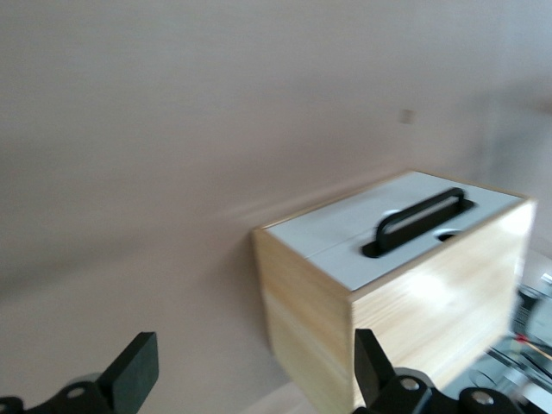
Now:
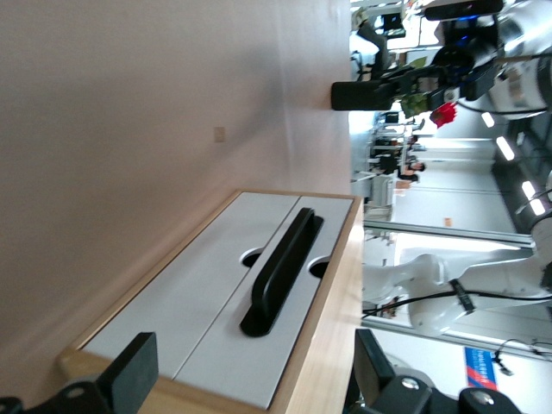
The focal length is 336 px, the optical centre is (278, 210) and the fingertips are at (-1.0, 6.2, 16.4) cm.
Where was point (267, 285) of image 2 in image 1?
[389, 228]
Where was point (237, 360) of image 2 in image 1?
[348, 263]
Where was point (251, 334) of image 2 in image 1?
[366, 254]
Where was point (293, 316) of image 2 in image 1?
[403, 255]
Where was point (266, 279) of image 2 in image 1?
[390, 221]
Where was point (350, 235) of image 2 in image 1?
[500, 223]
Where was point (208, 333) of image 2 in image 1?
[338, 245]
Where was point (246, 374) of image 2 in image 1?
[350, 271]
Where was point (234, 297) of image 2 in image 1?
[366, 232]
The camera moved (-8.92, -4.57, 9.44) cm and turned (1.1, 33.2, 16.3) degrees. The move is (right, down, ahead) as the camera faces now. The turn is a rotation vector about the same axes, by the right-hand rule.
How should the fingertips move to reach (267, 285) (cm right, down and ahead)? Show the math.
In image 1: (389, 228)
Lens distortion: small
Without the rotation = (389, 228) rotated by (-1.1, -33.2, -16.3) degrees = (193, 231)
Shift in x = 193 − 267 = -74 px
Pixels from centre = 193 − 278 = -85 px
Depth = (focal length × move right − pixels from centre × move ahead) ÷ shift = (336 × (-8.92) − (-85) × 9.44) ÷ (-74) = (-2997.12 − (-802.4)) ÷ (-74) = -2194.72 ÷ (-74) = 29.7 cm
Right of the camera = (x − centre x) × depth ÷ focal length = (267 − 278) × 29.7 ÷ 336 = -1.0 cm
Down from the camera = (y − centre y) × depth ÷ focal length = (285 − 210) × 29.7 ÷ 336 = 6.6 cm
From the fingertips = (right, down, depth) − fingertips = (-1.0, 6.6, 29.7) − (-1.0, 6.2, 16.4) = (0.0, 0.4, 13.3) cm
Between the fingers? no
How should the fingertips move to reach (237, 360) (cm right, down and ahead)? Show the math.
In image 1: (348, 263)
Lens distortion: small
Without the rotation = (348, 263) rotated by (-1.1, -33.2, -16.3) degrees = (163, 278)
Shift in y = 278 − 360 = -82 px
Pixels from centre = 278 − 210 = 68 px
Depth = (focal length × move down − pixels from centre × move ahead) ÷ shift = (336 × (-4.57) − 68 × 9.44) ÷ (-82) = (-1535.52 − 641.92) ÷ (-82) = -2177.44 ÷ (-82) = 26.6 cm
Right of the camera = (x − centre x) × depth ÷ focal length = (237 − 278) × 26.6 ÷ 336 = -3.2 cm
Down from the camera = (y − centre y) × depth ÷ focal length = (360 − 210) × 26.6 ÷ 336 = 11.9 cm
From the fingertips = (right, down, depth) − fingertips = (-3.2, 11.9, 26.6) − (-1.0, 6.2, 16.4) = (-2.2, 5.7, 10.2) cm
Between the fingers? no
